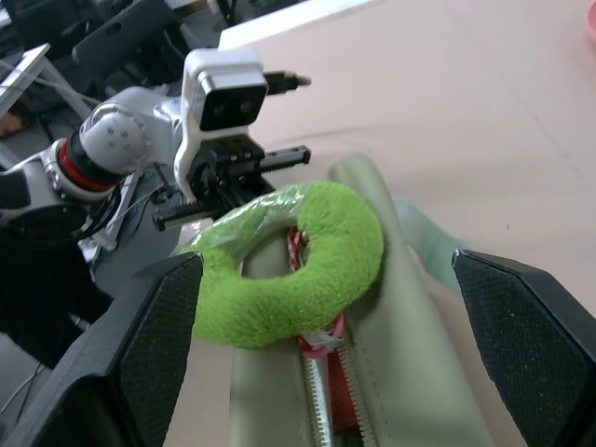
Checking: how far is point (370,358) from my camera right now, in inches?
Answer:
4.9 in
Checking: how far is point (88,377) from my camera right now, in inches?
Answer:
2.2 in
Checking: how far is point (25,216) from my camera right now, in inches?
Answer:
12.7 in
